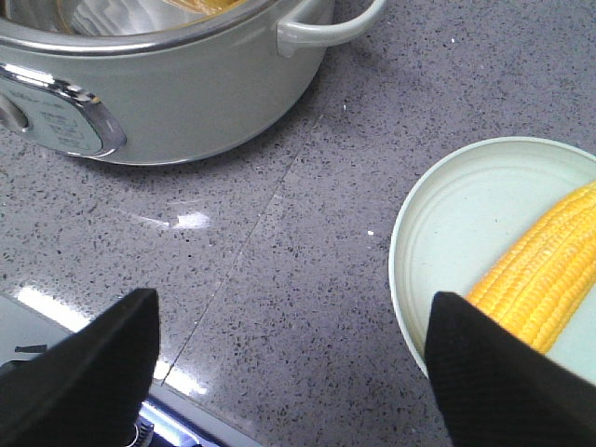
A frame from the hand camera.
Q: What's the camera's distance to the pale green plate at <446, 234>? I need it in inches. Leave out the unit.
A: 12.5
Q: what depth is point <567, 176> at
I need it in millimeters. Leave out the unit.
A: 326
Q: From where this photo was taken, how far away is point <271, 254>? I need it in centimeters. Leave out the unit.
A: 31.2
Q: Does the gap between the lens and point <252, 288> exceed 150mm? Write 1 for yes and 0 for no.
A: 1
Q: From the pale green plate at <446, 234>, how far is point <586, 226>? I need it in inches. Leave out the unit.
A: 3.2
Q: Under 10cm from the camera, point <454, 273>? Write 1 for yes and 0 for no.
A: 0
